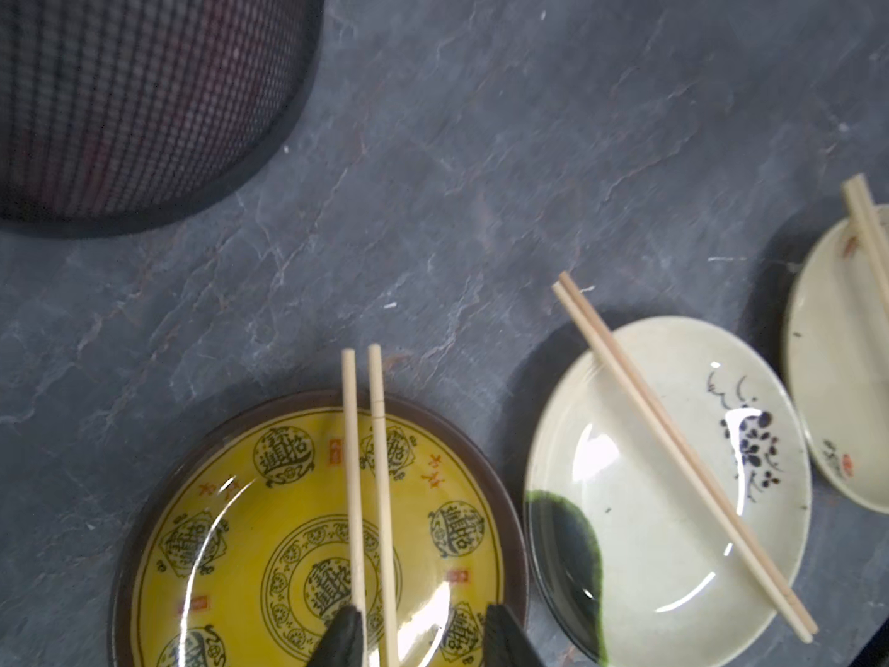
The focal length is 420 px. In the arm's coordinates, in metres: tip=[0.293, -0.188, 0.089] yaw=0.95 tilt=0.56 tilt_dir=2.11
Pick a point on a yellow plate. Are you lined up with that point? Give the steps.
Yellow plate: at (226, 523)
Spot straight below the gripper: (378, 530)
Offset right in the picture ≈ -0.056 m
Offset up in the picture ≈ 0.004 m
Picture right, in the arm's axes = (cos(yaw), sin(yaw)) = (cos(0.95), sin(0.95)) = (0.582, 0.813)
Picture up, in the arm's axes = (-sin(yaw), cos(yaw)) = (-0.813, 0.582)
Move = offset right · picture right + offset up · picture up = -0.056 · (0.582, 0.813) + 0.004 · (-0.813, 0.582) = (-0.036, -0.043) m
New position = tip + move = (0.293, -0.188) + (-0.036, -0.043) = (0.257, -0.231) m
Distance to move = √((-0.036)² + (-0.043)²) = 0.056 m
Lined up (within 0.02 m)? 0.056 ≥ 0.02, so no
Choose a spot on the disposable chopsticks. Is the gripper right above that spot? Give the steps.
Disposable chopsticks: at (382, 458)
Spot straight below the gripper: (378, 530)
Offset right in the picture ≈ 0.001 m
Offset up in the picture ≈ 0.026 m
Picture right, in the arm's axes = (cos(yaw), sin(yaw)) = (cos(0.95), sin(0.95)) = (0.582, 0.813)
Picture up, in the arm's axes = (-sin(yaw), cos(yaw)) = (-0.813, 0.582)
Move = offset right · picture right + offset up · picture up = 0.001 · (0.582, 0.813) + 0.026 · (-0.813, 0.582) = (-0.021, 0.016) m
New position = tip + move = (0.293, -0.188) + (-0.021, 0.016) = (0.272, -0.172) m
Distance to move = √((-0.021)² + 0.016²) = 0.026 m
Lined up (within 0.02 m)? 0.026 ≥ 0.02, so no
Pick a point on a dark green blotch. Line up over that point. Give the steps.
Dark green blotch: at (569, 564)
Spot straight below the gripper: (378, 530)
Offset right in the picture ≈ 0.085 m
Offset up in the picture ≈ -0.022 m
Picture right, in the arm's axes = (cos(yaw), sin(yaw)) = (cos(0.95), sin(0.95)) = (0.582, 0.813)
Picture up, in the arm's axes = (-sin(yaw), cos(yaw)) = (-0.813, 0.582)
Move = offset right · picture right + offset up · picture up = 0.085 · (0.582, 0.813) + (-0.022) · (-0.813, 0.582) = (0.067, 0.056) m
New position = tip + move = (0.293, -0.188) + (0.067, 0.056) = (0.360, -0.132) m
Distance to move = √(0.067² + 0.056²) = 0.087 m
Lined up to begin with (within 0.02 m)? 0.087 ≥ 0.02, so no
